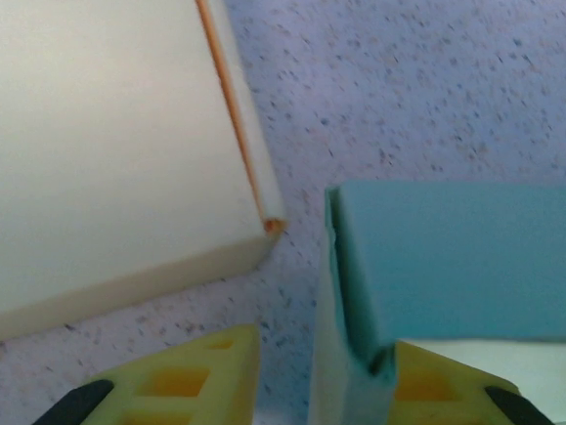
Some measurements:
Question: I need the actual distance from point column 152, row 137 to point column 321, row 126, not the on-screen one. Tell me briefly.
Answer: approx 76 millimetres

Question: Distance of point column 321, row 126 from camera < 400 millimetres?
Answer: Yes

Question: Tell me how far into the scene point column 152, row 137 sits, measured from the camera. Answer in a sentence.
Answer: It's 106 millimetres away.

Question: Does point column 390, row 59 appear deeper in the image than point column 79, row 283?
Answer: Yes

Question: Depth to point column 10, row 167, please. Tell me briefly.
Answer: 100 millimetres or so.

Question: How far off is point column 79, row 283 from point column 109, row 319? Tell me briefly.
Answer: Somewhere around 43 millimetres.

Question: Determine the distance from point column 20, row 343 to point column 390, row 59. Tell me briefly.
Answer: approx 182 millimetres

Question: Give me the depth of point column 20, row 343. Answer in a sentence.
Answer: I'd estimate 127 millimetres.

